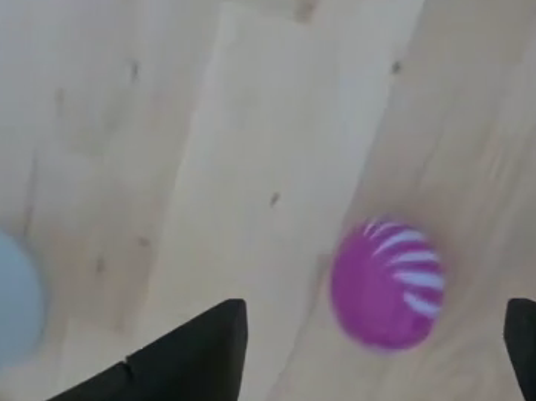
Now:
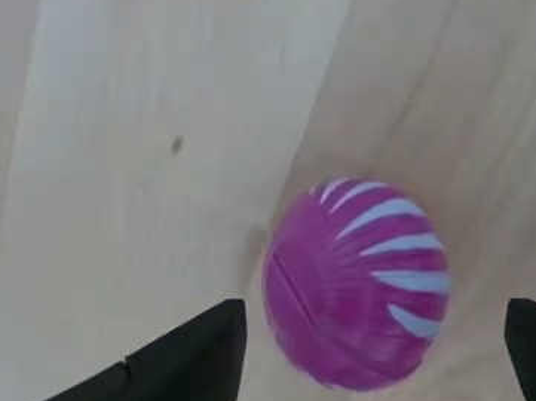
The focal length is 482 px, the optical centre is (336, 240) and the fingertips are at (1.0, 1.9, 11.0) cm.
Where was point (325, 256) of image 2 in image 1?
[366, 263]
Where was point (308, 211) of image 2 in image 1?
[357, 239]
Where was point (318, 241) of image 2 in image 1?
[363, 257]
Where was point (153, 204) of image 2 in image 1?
[258, 237]
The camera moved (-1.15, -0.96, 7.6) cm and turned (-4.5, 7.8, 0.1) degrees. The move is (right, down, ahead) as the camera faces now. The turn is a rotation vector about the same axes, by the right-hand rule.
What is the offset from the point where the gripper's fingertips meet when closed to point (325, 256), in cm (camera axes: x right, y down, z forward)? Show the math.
In image 1: (366, 263)
Lens distortion: small
Without the rotation = (366, 263) rotated by (4.5, -7.8, -0.1) degrees = (300, 225)
Parallax in y = 225 − 256 = -31 px
Pixels from centre = 225 − 240 = -15 px
Depth = (focal length × move down − pixels from centre × move ahead) ÷ parallax = (482 × (-0.96) − (-15) × 7.6) ÷ (-31) = (-462.72 − (-114)) ÷ (-31) = -348.72 ÷ (-31) = 11.2 cm
Right of the camera = (x − centre x) × depth ÷ focal length = (325 − 336) × 11.2 ÷ 482 = -0.3 cm
Down from the camera = (y − centre y) × depth ÷ focal length = (256 − 240) × 11.2 ÷ 482 = 0.4 cm
From the fingertips = (right, down, depth) − fingertips = (-0.3, 0.4, 11.2) − (1.0, 1.9, 11.0) = (-1.3, -1.5, 0.2) cm
Between the fingers? maybe
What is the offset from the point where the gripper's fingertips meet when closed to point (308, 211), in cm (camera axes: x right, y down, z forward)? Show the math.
In image 1: (357, 239)
Lens distortion: small
Without the rotation = (357, 239) rotated by (4.5, -7.8, -0.1) degrees = (291, 201)
Parallax in x = 291 − 308 = -17 px
Pixels from centre = 291 − 336 = -45 px
Depth = (focal length × move right − pixels from centre × move ahead) ÷ parallax = (482 × (-1.15) − (-45) × 7.6) ÷ (-17) = (-554.3 − (-342)) ÷ (-17) = -212.3 ÷ (-17) = 12.5 cm
Right of the camera = (x − centre x) × depth ÷ focal length = (308 − 336) × 12.5 ÷ 482 = -0.7 cm
Down from the camera = (y − centre y) × depth ÷ focal length = (211 − 240) × 12.5 ÷ 482 = -0.8 cm
From the fingertips = (right, down, depth) − fingertips = (-0.7, -0.8, 12.5) − (1.0, 1.9, 11.0) = (-1.7, -2.7, 1.5) cm
Between the fingers? no
